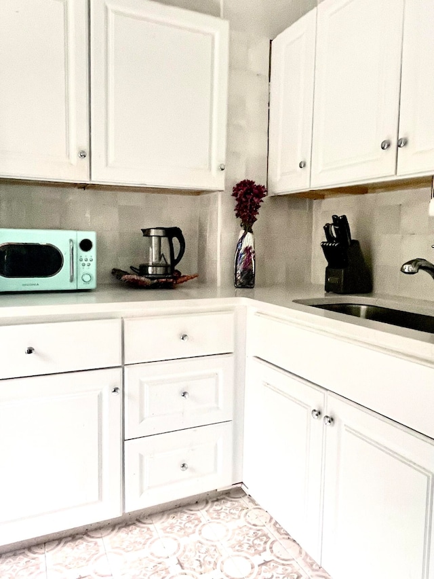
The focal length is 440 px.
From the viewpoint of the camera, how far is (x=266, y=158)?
2.04 m

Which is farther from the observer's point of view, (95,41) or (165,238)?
(165,238)

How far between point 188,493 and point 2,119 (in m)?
1.49

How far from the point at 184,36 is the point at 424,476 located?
1.69m

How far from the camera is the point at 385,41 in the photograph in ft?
4.62

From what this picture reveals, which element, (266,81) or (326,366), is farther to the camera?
(266,81)

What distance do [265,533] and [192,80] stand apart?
175cm

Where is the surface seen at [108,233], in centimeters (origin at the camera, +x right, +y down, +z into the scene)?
(-49, -25, 199)

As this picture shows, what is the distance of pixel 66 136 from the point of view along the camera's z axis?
1.58 meters

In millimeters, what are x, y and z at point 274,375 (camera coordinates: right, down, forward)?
(198, 296, 1525)

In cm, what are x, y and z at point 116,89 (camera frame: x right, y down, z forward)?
(-37, -74, 163)

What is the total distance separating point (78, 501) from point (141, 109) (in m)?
1.42

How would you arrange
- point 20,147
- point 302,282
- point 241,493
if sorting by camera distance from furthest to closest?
point 302,282 > point 241,493 > point 20,147

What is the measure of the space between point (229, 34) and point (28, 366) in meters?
1.56

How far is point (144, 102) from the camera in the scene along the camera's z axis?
5.52 feet

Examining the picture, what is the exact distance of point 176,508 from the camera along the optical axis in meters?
1.75

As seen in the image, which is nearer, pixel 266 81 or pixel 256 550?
pixel 256 550

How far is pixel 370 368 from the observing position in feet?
3.69

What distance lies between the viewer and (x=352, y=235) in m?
2.00

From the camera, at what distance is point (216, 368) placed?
166cm

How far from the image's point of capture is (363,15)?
1.48 m

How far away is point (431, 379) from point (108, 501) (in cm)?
115

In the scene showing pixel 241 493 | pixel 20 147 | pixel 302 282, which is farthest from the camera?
pixel 302 282
